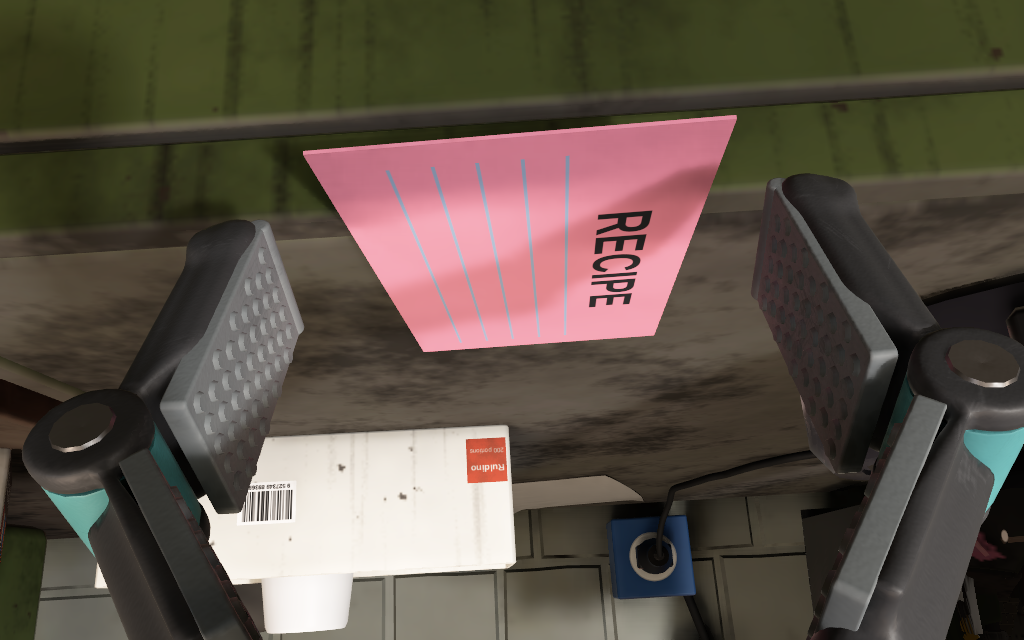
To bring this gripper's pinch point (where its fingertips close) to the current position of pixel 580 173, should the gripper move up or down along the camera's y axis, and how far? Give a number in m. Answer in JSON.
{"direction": "up", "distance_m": 0.020}

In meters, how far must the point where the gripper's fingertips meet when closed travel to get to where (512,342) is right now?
0.118

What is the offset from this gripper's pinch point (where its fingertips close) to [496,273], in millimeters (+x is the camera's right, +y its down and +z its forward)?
(-5, -3, 60)

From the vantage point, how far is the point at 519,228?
17.1 centimetres

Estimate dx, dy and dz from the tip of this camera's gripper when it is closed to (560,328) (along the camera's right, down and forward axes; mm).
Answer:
(14, 11, 106)

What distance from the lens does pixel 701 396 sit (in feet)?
1.185

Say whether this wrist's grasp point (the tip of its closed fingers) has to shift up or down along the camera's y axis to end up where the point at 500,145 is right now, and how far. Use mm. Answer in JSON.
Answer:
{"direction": "up", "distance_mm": 22}

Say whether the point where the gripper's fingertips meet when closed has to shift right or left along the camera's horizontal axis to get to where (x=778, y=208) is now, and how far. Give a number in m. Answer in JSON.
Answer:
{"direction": "right", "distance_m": 0.042}

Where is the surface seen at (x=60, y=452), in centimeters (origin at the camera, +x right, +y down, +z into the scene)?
(-5.5, 1.6, 9.4)

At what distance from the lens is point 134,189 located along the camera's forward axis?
0.556 ft

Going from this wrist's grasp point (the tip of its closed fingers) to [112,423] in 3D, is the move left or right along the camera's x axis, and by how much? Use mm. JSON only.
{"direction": "left", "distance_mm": 51}

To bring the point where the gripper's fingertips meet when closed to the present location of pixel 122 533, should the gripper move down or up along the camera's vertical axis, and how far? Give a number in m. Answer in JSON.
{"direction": "down", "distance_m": 0.034}

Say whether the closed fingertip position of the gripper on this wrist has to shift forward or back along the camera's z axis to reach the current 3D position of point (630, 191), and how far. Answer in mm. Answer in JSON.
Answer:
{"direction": "forward", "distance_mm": 22}

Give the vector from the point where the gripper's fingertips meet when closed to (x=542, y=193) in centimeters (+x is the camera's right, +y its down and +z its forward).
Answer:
(0.5, -1.7, 2.0)

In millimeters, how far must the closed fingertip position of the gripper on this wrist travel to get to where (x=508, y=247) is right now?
46

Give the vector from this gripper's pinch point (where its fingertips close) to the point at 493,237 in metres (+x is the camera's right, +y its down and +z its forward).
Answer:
(-0.006, -0.010, 0.039)

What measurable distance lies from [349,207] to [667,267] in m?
0.084

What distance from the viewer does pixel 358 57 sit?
0.587 ft

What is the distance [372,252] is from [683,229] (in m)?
0.071

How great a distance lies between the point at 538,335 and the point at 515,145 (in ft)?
0.378
